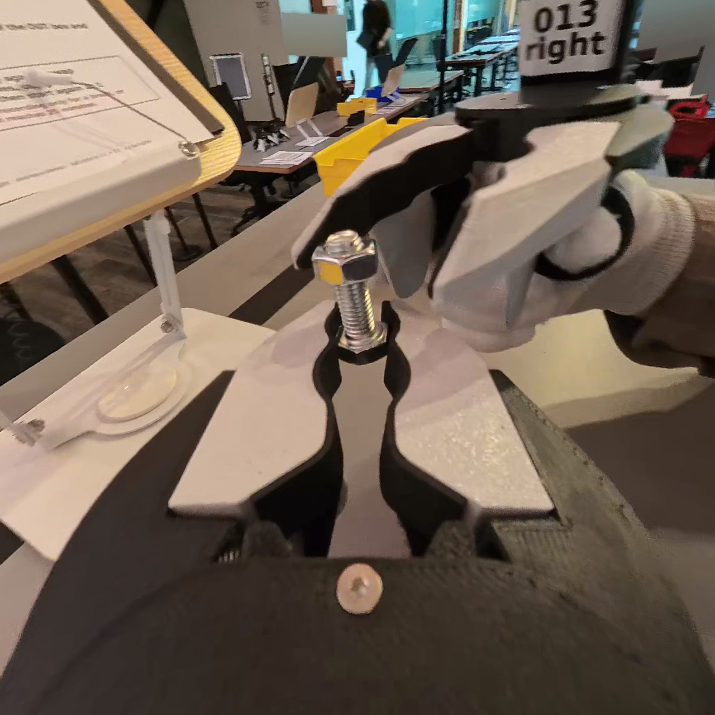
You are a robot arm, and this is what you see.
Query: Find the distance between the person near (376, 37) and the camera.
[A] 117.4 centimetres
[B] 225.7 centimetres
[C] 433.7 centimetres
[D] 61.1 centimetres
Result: C
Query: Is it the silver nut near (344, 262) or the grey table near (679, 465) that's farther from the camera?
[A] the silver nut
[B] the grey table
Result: B
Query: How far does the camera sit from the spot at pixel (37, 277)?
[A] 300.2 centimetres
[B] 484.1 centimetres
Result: A
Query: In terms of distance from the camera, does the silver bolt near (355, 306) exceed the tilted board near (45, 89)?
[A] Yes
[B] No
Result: B
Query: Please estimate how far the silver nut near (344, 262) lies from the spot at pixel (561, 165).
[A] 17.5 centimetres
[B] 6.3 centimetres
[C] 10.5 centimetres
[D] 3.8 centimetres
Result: B
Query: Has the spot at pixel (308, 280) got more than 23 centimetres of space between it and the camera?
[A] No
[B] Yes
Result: B
